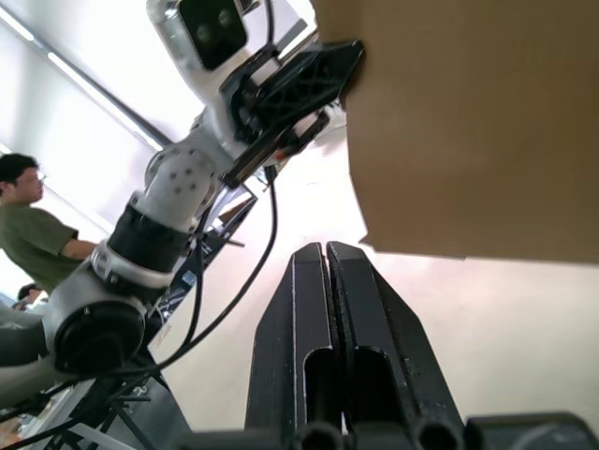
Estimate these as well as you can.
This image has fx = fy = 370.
[request] How far into the scene is pixel (x=514, y=221), counting from the camera?
[reply] Roughly 7 inches.
[request] Distance between pixel (x=378, y=335) and pixel (x=514, y=221) please
[reply] Roughly 5 inches.
[request] depth of pixel (x=109, y=281)
[reply] Roughly 11 inches.
[request] camera-to-pixel (x=442, y=72) minus camera-to-pixel (x=378, y=335)?
[reply] Roughly 4 inches.
[request] 10 inches: is pixel (x=341, y=88) farther than that from the camera? True or false?
[reply] False.
[request] From where the camera stands, is pixel (x=183, y=44) or pixel (x=354, y=253) closer?
[reply] Pixel (x=354, y=253).
[request] How far off is pixel (x=183, y=44) from pixel (x=354, y=253)?
[reply] Roughly 7 inches.
